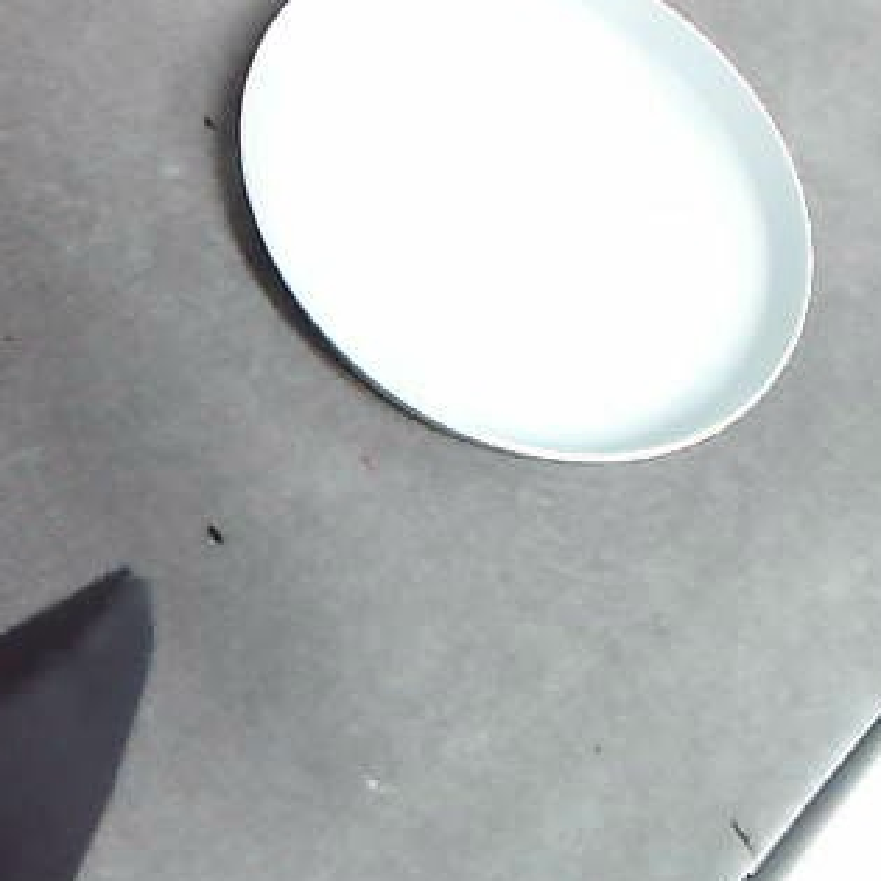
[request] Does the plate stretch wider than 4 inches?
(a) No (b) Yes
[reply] b
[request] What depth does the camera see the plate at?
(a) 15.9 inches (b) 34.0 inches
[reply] a
